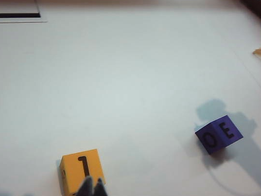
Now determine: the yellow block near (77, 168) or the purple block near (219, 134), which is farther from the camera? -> The purple block
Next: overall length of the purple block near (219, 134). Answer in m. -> About 0.072m
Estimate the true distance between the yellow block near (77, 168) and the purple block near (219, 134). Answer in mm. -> About 269mm
